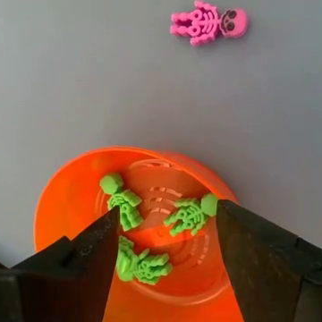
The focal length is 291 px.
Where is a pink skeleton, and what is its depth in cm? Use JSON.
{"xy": [209, 21], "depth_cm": 12.8}
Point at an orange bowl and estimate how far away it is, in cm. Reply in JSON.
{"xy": [70, 187], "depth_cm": 15.9}
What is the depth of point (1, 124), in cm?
21.4
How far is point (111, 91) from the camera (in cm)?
16.9
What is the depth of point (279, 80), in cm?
13.2
